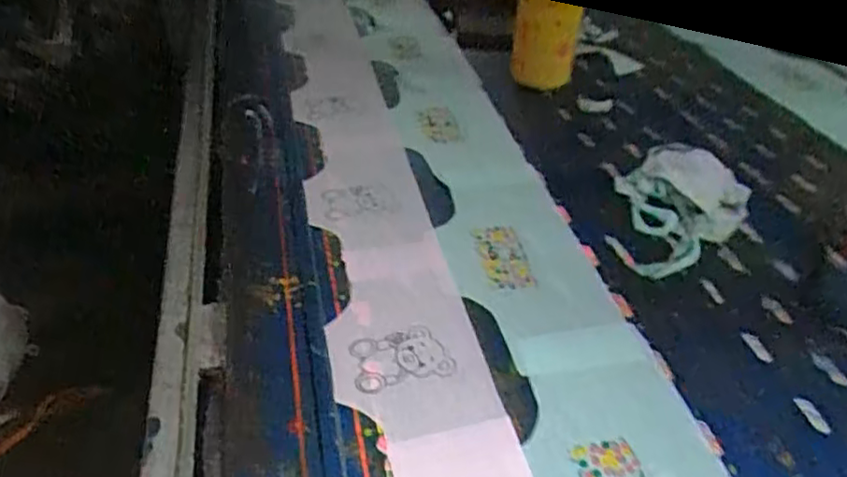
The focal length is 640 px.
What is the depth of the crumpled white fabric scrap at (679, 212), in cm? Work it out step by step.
Edges: (617, 254), (726, 166)
Real size ≈ 16.3 cm
Size in pixels = √((726 − 617)² + (254 − 166)²) = 140 px
Distance = focal length × real size / size in pixels = 640 × 16.3 / 140 = 74.5 cm
